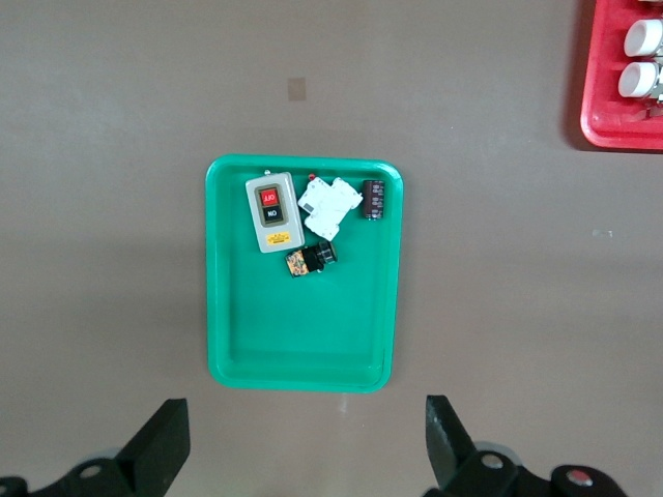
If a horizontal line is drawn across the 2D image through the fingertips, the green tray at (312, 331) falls above it.
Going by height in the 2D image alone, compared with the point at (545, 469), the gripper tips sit higher.
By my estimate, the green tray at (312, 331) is 60 cm from the camera.
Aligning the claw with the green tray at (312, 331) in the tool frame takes 2 cm to the left and 9 cm down.
